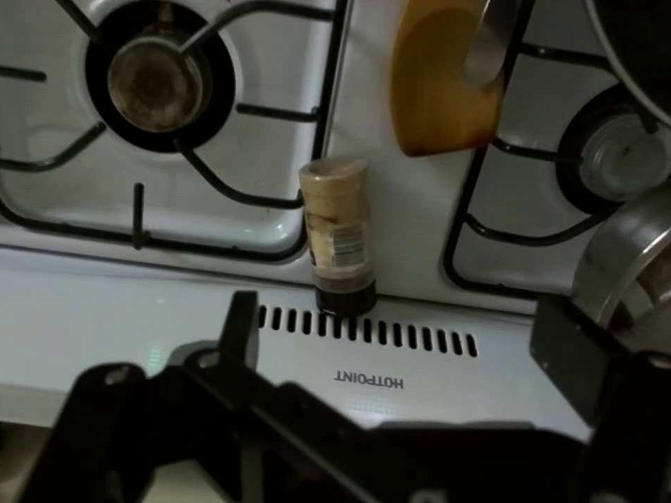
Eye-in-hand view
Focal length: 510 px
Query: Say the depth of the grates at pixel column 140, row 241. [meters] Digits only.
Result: 0.358
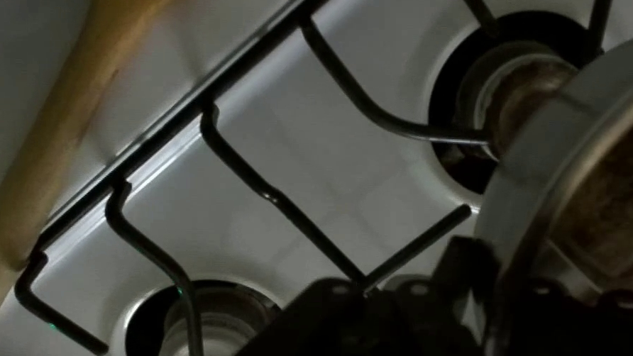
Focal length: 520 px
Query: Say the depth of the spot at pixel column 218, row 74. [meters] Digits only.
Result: 0.237
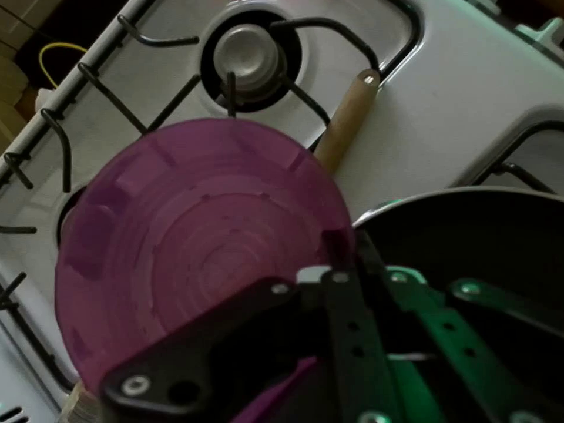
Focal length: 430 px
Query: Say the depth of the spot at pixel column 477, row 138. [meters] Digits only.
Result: 0.330
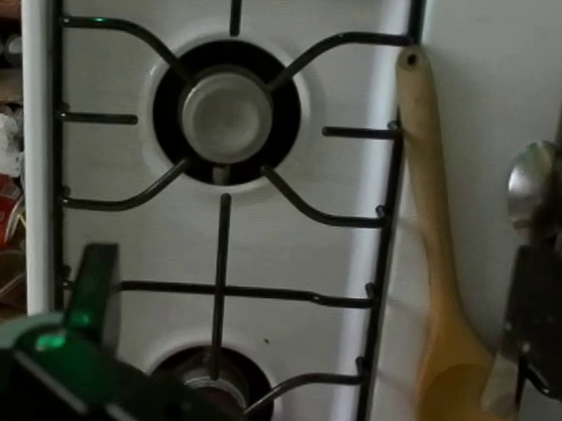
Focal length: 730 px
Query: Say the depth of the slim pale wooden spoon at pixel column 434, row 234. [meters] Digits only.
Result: 0.497
